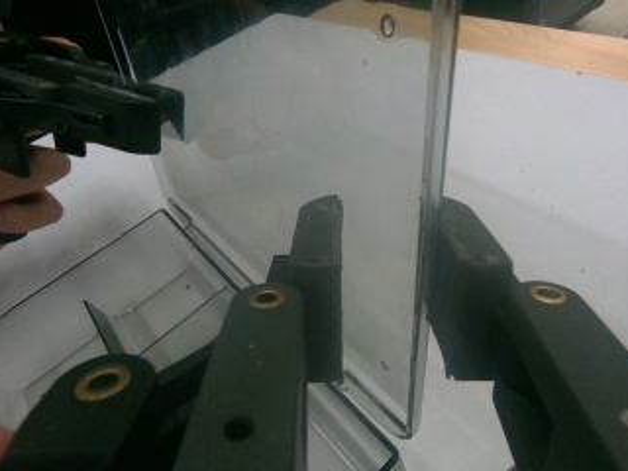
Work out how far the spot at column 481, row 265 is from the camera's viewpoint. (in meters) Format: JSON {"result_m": 0.073}
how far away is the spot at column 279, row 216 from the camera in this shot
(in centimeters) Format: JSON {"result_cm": 14.6}
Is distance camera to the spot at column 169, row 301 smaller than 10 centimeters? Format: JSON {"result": false}
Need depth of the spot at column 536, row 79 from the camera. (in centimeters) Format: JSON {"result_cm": 30.5}
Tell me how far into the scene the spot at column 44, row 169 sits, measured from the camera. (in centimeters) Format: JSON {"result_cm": 24.0}
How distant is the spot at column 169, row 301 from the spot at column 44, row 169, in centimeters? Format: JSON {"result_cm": 9.6}
